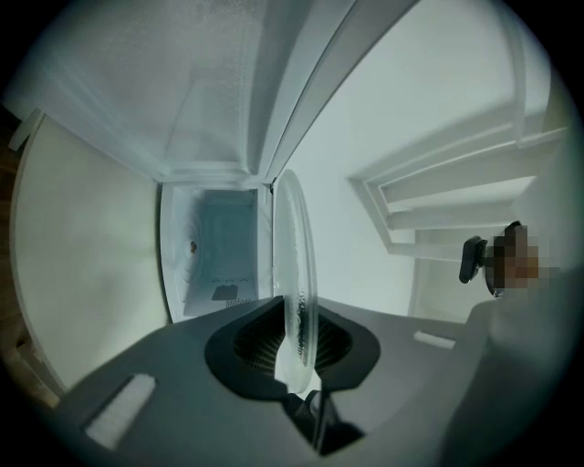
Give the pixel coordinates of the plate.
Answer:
(294, 275)

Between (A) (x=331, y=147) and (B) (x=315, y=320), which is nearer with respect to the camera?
(B) (x=315, y=320)

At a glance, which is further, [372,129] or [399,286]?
[399,286]

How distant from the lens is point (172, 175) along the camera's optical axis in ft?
0.663

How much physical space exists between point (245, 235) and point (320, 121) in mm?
500

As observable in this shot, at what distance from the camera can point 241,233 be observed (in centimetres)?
51.4

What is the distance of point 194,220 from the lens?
0.374 m

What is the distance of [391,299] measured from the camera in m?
1.021

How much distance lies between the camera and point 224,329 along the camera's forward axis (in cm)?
6.1

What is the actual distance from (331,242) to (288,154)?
700 millimetres

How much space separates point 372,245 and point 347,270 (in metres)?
0.287

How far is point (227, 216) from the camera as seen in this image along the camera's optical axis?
49.4 cm

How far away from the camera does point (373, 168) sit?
70.7cm

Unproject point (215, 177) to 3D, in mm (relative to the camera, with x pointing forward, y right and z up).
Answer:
(235, -147, 105)

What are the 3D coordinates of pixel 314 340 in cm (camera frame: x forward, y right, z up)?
(8.0, 1.5, -7.4)

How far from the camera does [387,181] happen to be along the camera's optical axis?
86.3cm

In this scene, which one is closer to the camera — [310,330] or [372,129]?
[310,330]

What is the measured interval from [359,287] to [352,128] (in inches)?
36.45
